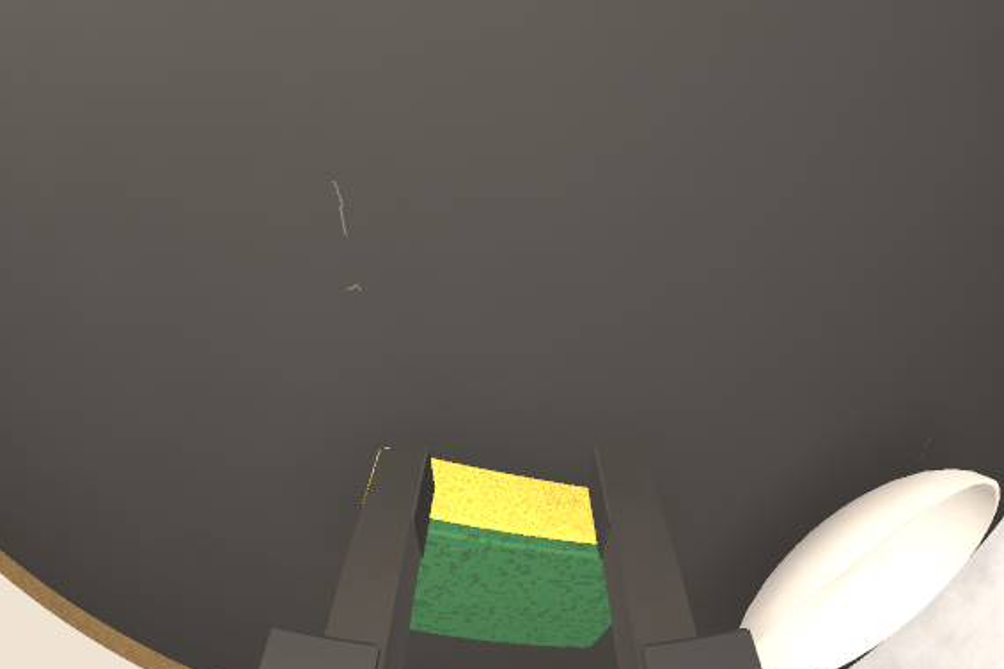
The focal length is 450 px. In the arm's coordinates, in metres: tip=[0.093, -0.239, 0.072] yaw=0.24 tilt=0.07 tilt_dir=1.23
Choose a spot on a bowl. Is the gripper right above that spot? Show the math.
Bowl: pixel (873, 581)
Where the gripper would land: (509, 424)
Error right in the image ≈ 0.246 m
Error up in the image ≈ -0.145 m
Image right, in the arm's axes = (cos(yaw), sin(yaw)) = (cos(0.24), sin(0.24)) = (0.971, 0.238)
Image up, in the arm's axes = (-sin(yaw), cos(yaw)) = (-0.238, 0.971)
Move = error right × image right + error up × image up = 0.246 × (0.971, 0.238) + (-0.145) × (-0.238, 0.971) = (0.273, -0.082) m
Target = tip + move = (0.093, -0.239) + (0.273, -0.082) = (0.366, -0.321) m
Length of the move = √(0.273² + (-0.082)²) = 0.285 m
Lined up (within 0.02 m)? 0.285 ≥ 0.02, so no
